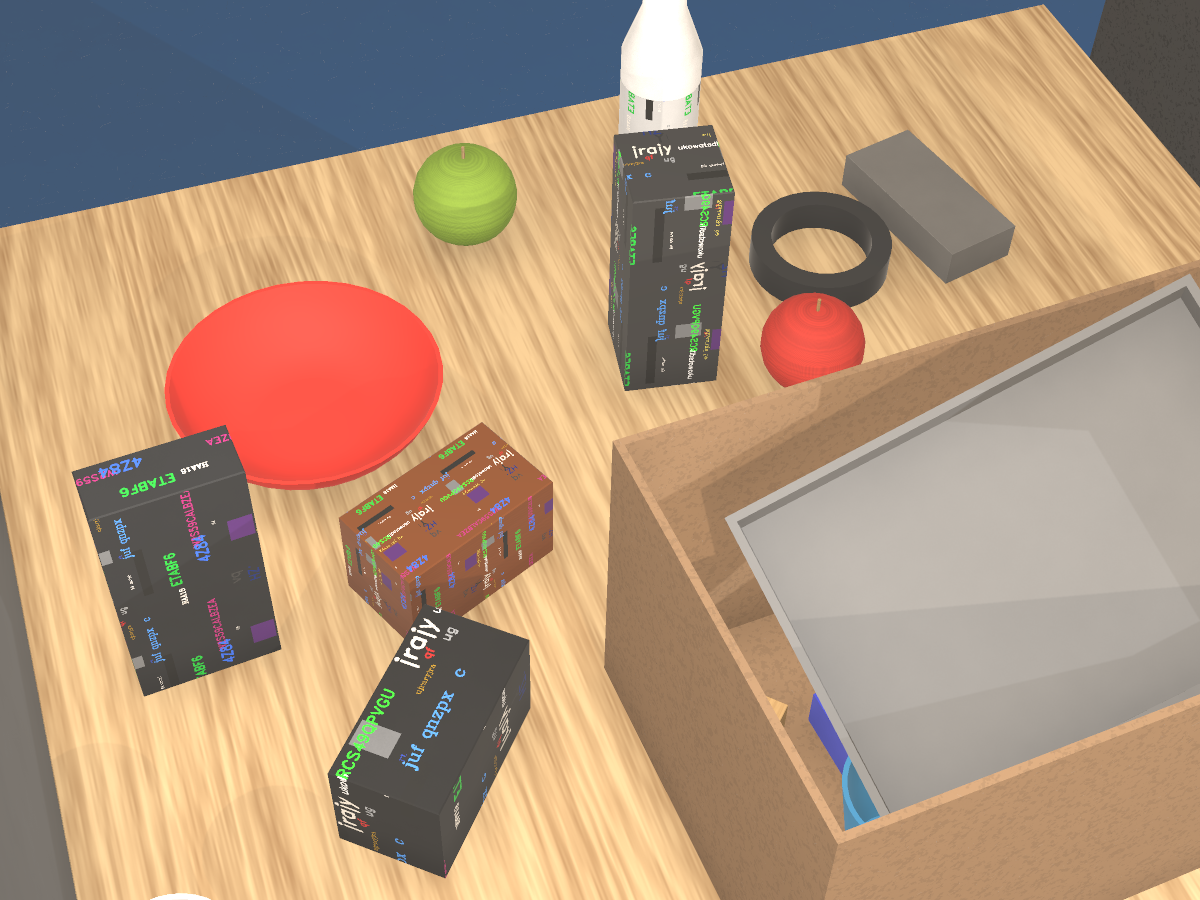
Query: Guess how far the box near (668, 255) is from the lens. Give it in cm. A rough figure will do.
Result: roughly 120 centimeters
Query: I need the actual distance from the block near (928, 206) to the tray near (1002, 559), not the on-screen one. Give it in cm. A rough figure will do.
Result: roughly 47 centimeters
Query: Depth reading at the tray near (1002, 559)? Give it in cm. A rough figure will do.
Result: roughly 99 centimeters
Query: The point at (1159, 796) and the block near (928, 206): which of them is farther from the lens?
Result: the block near (928, 206)
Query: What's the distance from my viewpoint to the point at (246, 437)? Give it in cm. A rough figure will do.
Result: roughly 125 centimeters
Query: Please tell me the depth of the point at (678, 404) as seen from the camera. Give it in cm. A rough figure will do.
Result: roughly 129 centimeters
